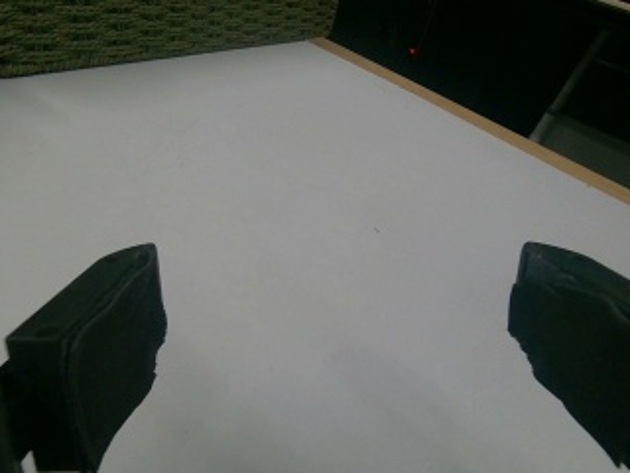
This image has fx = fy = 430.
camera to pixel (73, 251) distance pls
Somewhere near 186 mm.

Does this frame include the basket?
yes

